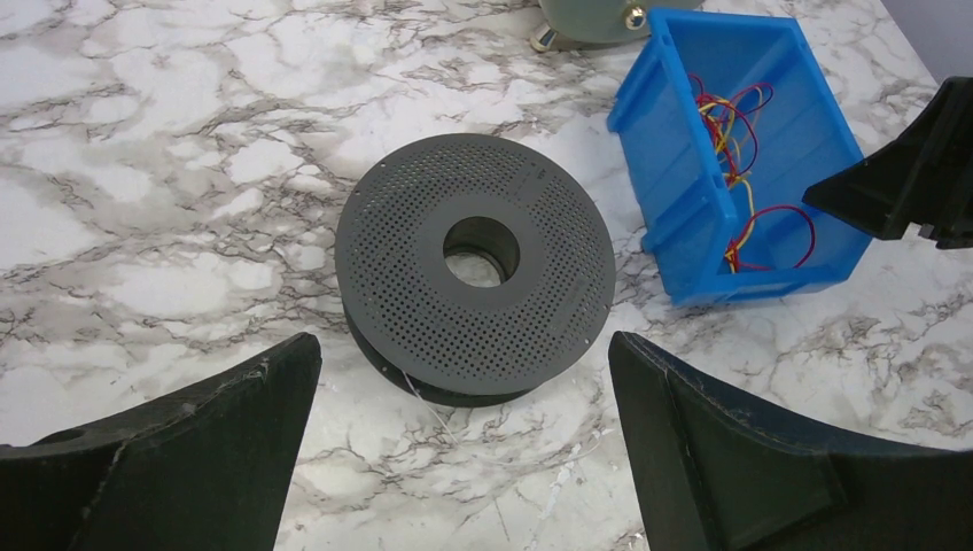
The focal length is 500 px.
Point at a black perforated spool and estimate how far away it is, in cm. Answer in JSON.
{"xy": [464, 194], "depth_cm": 36.2}
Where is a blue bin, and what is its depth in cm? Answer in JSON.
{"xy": [741, 51], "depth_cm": 46.1}
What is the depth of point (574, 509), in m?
0.360
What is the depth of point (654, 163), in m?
0.436
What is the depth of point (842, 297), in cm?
48.4
